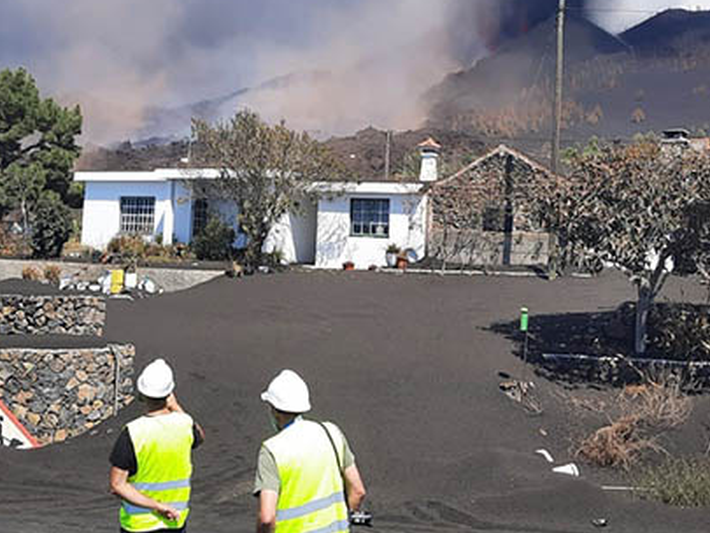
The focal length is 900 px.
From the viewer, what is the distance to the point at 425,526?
11346 mm

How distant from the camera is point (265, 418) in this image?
16227 mm

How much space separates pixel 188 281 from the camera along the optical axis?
97.1 feet

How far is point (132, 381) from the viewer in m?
18.2

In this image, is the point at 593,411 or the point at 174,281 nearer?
the point at 593,411

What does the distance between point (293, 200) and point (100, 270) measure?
285 inches

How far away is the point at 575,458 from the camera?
570 inches

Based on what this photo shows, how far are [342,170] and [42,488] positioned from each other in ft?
75.3

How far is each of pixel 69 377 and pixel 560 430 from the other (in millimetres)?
9475

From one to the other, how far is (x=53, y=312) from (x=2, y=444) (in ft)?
20.9

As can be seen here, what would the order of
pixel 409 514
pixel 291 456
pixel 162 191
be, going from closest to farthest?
1. pixel 291 456
2. pixel 409 514
3. pixel 162 191

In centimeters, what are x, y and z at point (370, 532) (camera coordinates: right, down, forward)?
(18, 320, 1097)

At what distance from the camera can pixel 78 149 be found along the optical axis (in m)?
52.4

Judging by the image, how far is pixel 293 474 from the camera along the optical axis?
15.9ft

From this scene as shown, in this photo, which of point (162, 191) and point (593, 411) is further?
point (162, 191)

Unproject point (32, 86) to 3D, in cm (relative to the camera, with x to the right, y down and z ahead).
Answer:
(-1863, -1038, 5086)

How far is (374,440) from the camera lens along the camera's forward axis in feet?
48.8

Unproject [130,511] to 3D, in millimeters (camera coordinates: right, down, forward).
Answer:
(-1387, 1505, 5561)

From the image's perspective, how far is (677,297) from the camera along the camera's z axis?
23069mm

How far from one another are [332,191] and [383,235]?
8.24 feet

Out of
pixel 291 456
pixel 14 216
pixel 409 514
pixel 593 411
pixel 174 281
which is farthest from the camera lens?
pixel 14 216

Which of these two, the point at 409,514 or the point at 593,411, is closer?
the point at 409,514

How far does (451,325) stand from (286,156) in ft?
39.8
